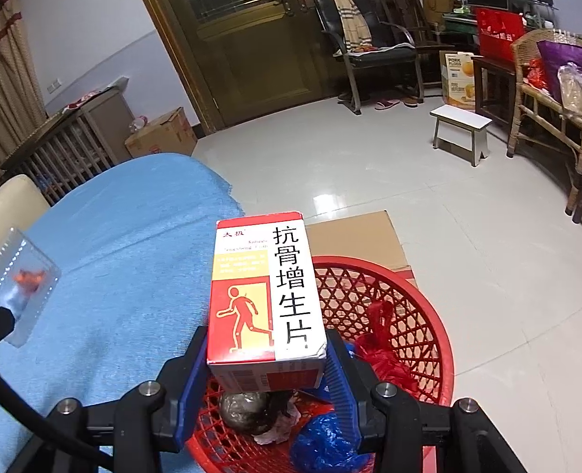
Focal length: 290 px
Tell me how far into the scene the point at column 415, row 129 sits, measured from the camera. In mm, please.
1629
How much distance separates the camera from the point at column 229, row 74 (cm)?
220.0
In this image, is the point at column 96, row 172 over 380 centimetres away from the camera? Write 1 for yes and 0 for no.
0
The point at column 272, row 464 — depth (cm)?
22.3
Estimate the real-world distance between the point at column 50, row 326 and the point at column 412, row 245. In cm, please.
105.4
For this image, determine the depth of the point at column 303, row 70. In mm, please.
2259
